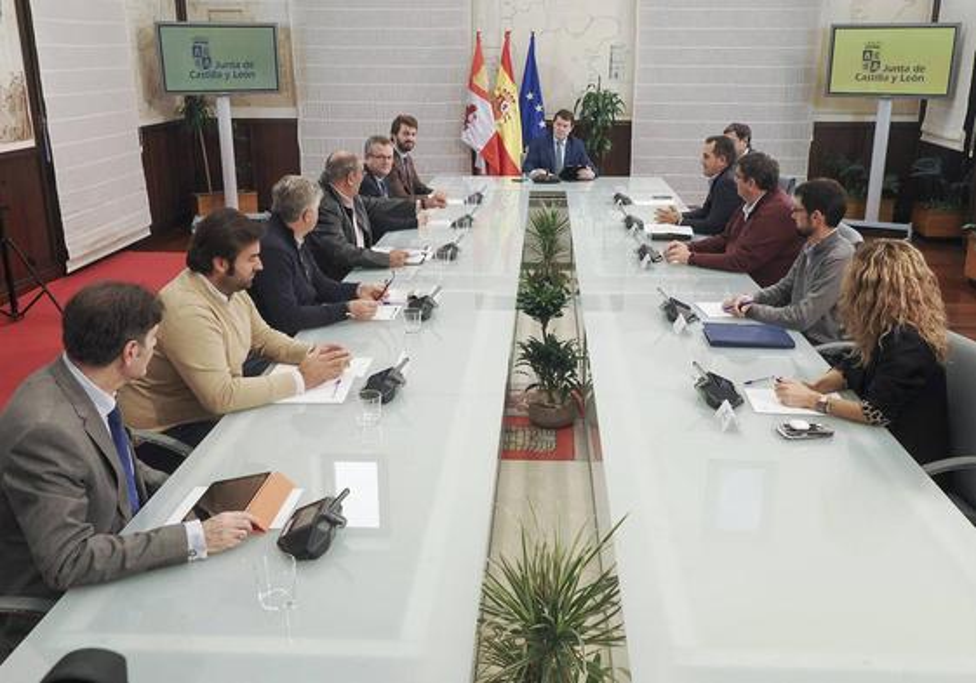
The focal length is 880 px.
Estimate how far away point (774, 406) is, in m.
2.46
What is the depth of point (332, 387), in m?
2.54
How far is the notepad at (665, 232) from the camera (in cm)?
473.4
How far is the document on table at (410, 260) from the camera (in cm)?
422.9
